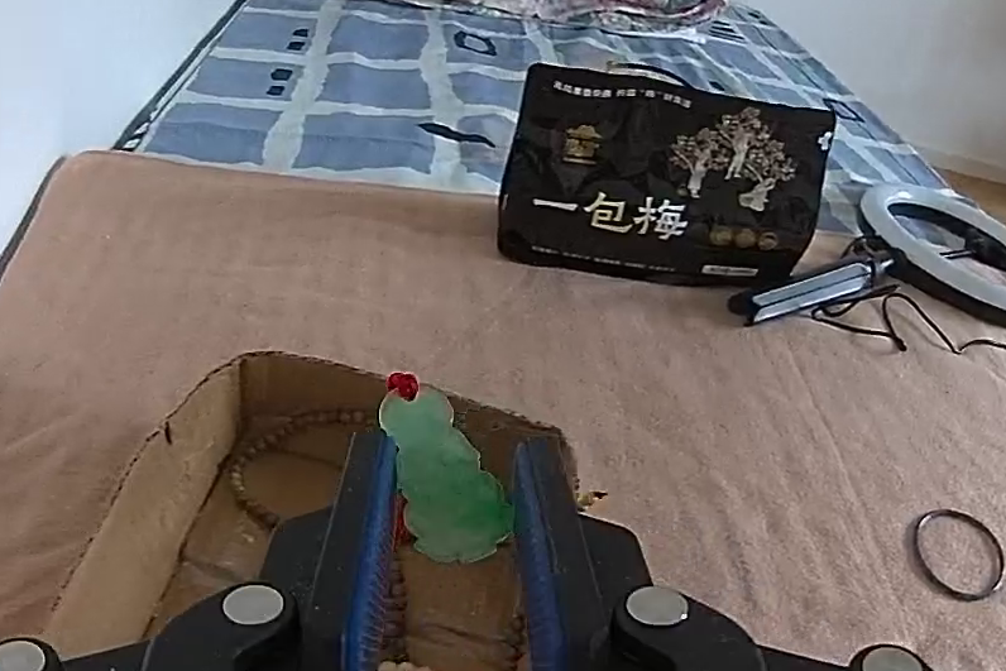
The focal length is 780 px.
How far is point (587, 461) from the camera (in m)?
0.416
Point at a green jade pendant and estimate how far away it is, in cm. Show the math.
Location: (446, 489)
Edges: (424, 384), (470, 562)
Apparent span = sqrt((470 - 424)^2 + (562 - 384)^2) = 184 px
Physical span: about 3.1 cm
Depth = focal length * physical span / apparent span = 780 * 3.1 / 184 = 13.1 cm
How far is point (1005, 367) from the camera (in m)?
0.542
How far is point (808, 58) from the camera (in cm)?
130.9
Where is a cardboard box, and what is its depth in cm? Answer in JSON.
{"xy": [143, 512], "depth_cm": 29.3}
